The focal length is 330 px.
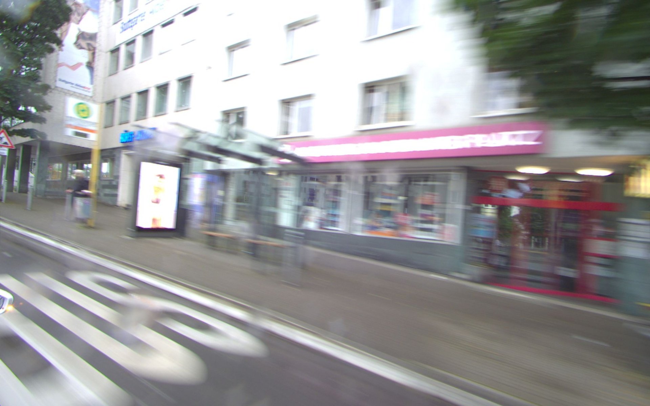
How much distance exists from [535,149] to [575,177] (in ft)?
9.59

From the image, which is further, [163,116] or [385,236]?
[163,116]

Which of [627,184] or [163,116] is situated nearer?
[627,184]

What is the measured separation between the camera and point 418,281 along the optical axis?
7.59m

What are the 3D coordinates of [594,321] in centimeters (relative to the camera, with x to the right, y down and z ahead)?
(467, 184, 582)

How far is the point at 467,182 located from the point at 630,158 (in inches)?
129

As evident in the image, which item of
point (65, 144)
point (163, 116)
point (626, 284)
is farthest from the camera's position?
point (65, 144)

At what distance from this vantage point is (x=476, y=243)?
947 centimetres

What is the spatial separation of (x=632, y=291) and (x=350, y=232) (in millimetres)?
6953

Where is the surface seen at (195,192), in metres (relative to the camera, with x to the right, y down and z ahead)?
(-3.72, -0.54, 9.49)

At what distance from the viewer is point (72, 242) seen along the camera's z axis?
704cm

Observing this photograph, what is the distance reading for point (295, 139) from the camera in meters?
11.6

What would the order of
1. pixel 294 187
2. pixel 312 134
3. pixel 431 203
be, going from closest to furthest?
pixel 431 203, pixel 312 134, pixel 294 187

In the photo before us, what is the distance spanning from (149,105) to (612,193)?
19.6m

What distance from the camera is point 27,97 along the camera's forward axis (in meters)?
16.1

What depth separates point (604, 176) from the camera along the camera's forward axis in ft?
29.4

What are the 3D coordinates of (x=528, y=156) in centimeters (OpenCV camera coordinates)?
(455, -120, 751)

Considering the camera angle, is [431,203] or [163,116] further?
[163,116]

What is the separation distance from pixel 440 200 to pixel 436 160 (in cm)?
136

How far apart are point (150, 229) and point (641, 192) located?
11.3 m

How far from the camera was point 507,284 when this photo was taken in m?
9.12

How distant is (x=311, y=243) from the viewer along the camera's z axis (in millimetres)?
11814

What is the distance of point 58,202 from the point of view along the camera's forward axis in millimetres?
17510
